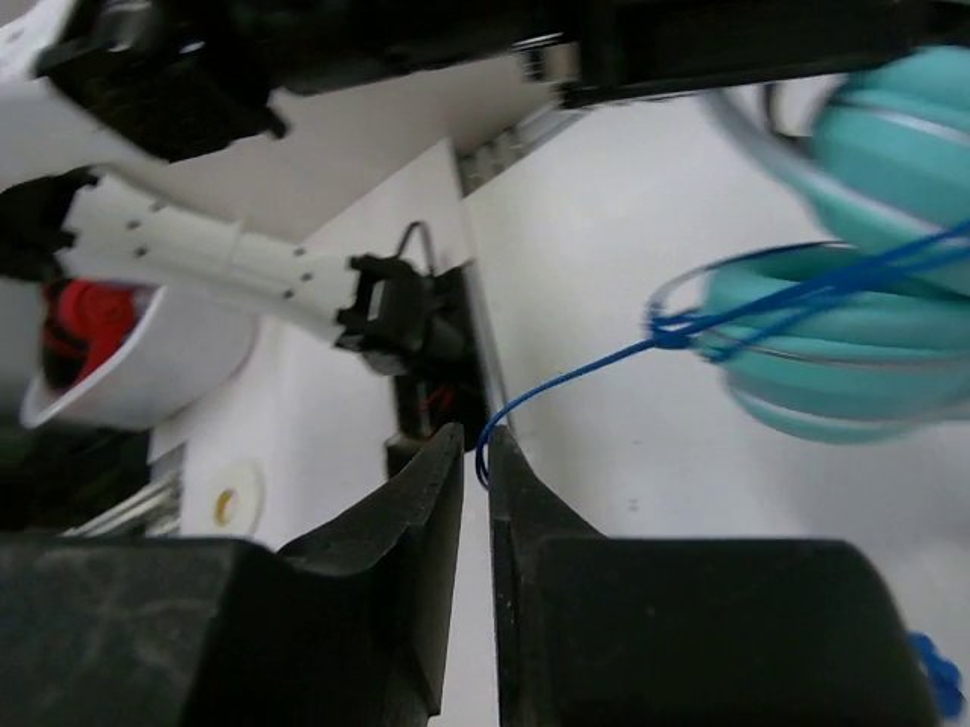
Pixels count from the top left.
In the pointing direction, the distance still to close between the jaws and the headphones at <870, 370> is 2.9 centimetres.
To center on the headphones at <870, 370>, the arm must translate right.
